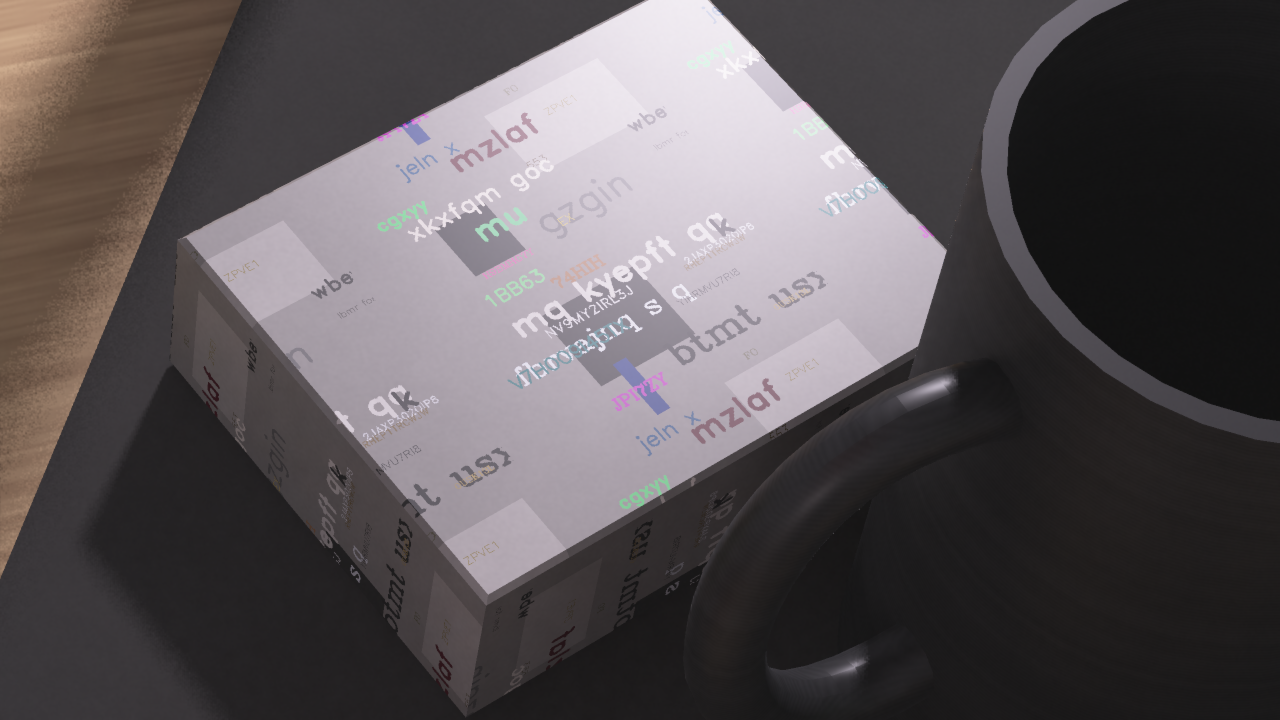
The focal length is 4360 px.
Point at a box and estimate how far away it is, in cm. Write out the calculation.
Pixel: (554, 334)
Edges: (303, 521), (807, 103)
Size in the image = √((807 − 303)² + (521 − 103)²) = 655 px
Real size ≈ 9.0 cm
Depth = focal length × real size ÷ size in the image = 4360 × 9.0 ÷ 655 = 59.9 cm
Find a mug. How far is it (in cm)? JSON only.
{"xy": [1049, 437], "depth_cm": 49.9}
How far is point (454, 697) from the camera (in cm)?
56.6
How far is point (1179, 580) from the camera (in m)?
0.505
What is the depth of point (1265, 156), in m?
0.546
